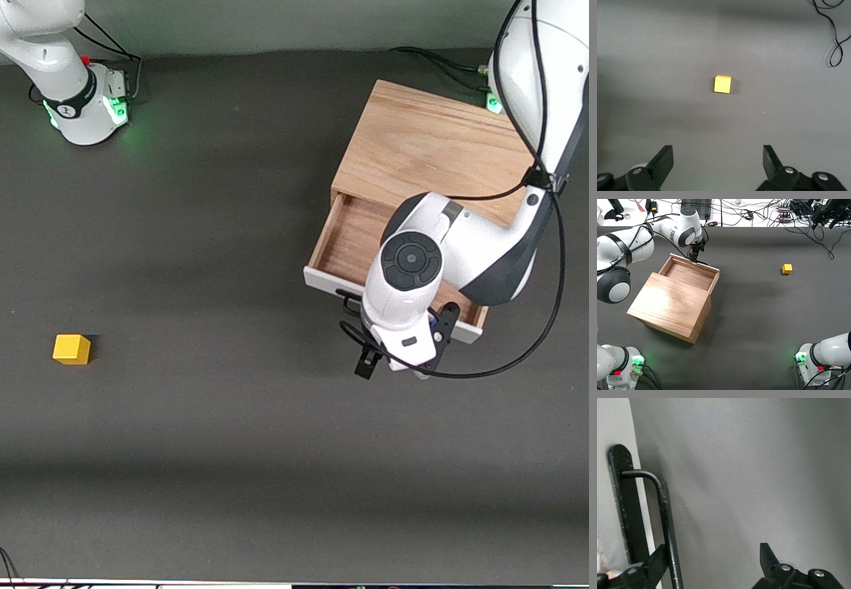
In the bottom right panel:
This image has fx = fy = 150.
Lining my fingers up with the black handle bar at (667, 529) takes a sideways move of 4.5 cm to the left.
